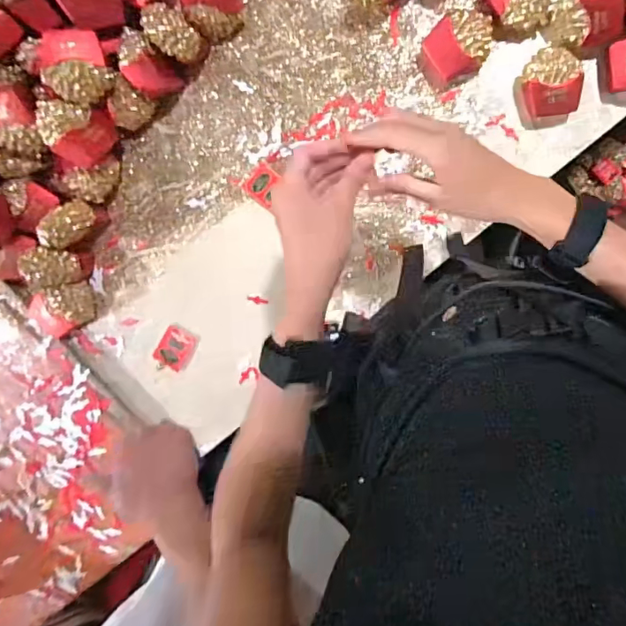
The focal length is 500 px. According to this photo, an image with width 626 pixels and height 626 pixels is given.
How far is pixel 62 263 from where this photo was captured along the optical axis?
2.419ft

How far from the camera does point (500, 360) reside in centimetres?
36.0

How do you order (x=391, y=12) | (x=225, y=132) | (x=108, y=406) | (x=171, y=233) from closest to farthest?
(x=391, y=12)
(x=225, y=132)
(x=171, y=233)
(x=108, y=406)

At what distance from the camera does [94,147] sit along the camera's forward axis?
66.5 centimetres

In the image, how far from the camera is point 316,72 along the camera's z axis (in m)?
0.621

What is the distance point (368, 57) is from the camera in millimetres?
604

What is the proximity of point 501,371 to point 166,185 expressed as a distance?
0.540m

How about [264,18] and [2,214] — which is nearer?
[264,18]

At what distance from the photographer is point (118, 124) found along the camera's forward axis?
26.46 inches

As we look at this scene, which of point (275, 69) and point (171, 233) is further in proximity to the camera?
point (171, 233)

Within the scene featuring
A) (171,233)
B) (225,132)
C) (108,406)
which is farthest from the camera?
(108,406)

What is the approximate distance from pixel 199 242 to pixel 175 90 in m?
0.206

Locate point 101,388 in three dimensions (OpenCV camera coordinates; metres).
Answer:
(-0.293, 0.099, 0.816)

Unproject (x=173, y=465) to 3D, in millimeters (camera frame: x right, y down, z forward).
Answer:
(-161, 180, 694)

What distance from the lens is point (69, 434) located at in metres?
0.850

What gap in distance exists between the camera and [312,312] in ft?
1.329

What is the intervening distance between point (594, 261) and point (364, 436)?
21.8cm

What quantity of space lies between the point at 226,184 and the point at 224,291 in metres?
0.152

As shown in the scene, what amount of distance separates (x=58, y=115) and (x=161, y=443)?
41.7 cm

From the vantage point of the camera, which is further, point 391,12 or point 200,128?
point 200,128

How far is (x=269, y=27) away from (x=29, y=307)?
0.515m

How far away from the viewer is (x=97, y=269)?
0.766m

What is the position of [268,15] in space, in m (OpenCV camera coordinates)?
(-0.055, -0.384, 0.610)
